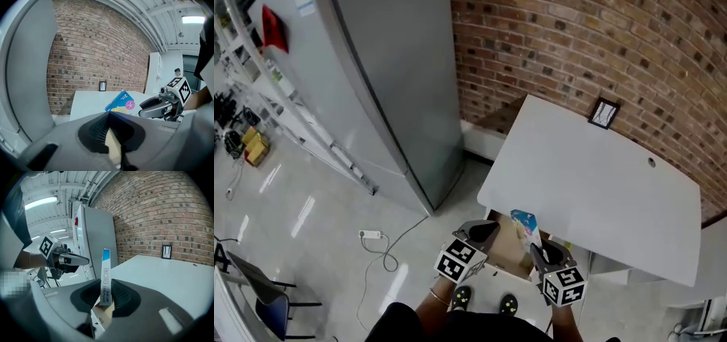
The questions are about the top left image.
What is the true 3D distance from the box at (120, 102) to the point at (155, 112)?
Just about 0.11 metres.

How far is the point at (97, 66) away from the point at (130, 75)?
The distance is about 0.72 metres.

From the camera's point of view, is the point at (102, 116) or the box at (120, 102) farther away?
The box at (120, 102) is farther.

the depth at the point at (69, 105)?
Somewhere near 0.68 metres.

